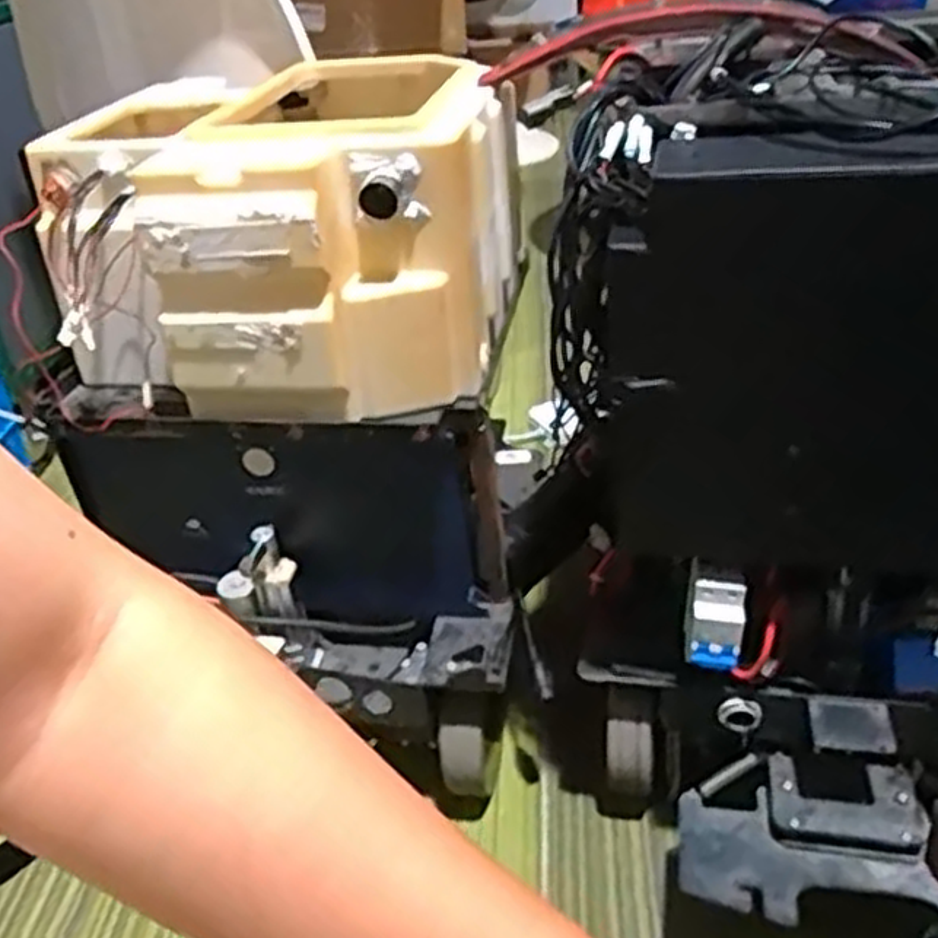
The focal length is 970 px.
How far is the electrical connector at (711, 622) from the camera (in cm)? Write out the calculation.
Endpoints: (722, 574), (710, 671)
True size ≈ 7.2 cm
Apparent size = sqrt((722 - 710)^2 + (671 - 574)^2) = 98 px
Distance from the camera = focal length * true size / apparent size = 970 * 7.2 / 98 = 71.3 cm
